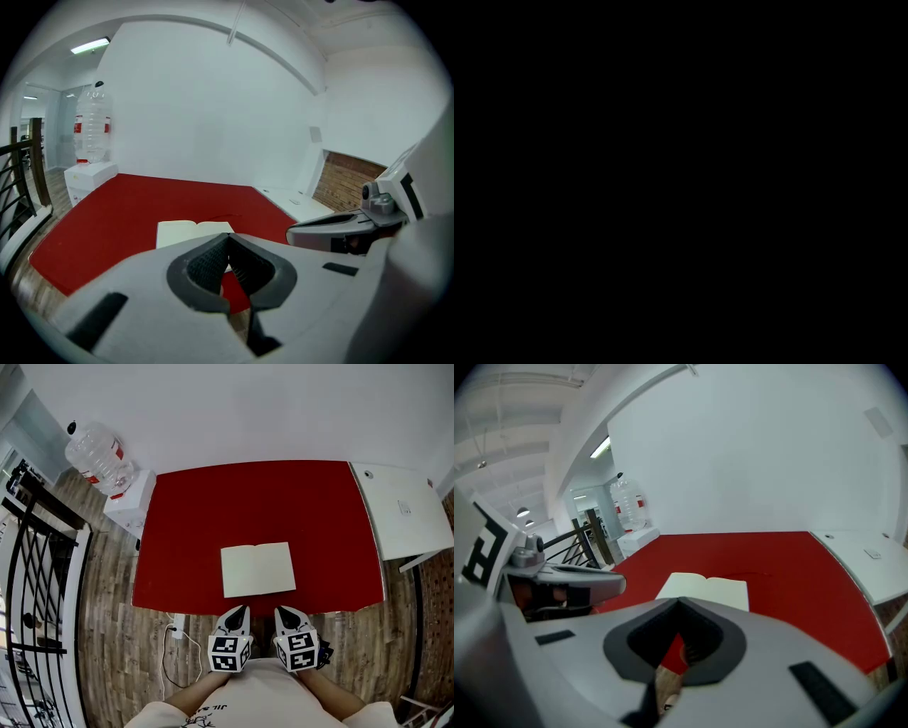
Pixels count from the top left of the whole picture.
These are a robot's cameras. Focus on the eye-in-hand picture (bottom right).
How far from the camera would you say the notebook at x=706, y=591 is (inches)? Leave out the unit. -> 15.6
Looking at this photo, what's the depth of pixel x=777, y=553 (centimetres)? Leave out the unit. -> 48.9
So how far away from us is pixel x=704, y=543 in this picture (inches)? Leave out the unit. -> 30.0
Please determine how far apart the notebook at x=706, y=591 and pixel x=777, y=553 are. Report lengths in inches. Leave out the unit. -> 16.1
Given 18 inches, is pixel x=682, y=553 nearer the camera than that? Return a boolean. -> False
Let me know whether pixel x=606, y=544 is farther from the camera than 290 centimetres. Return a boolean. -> False
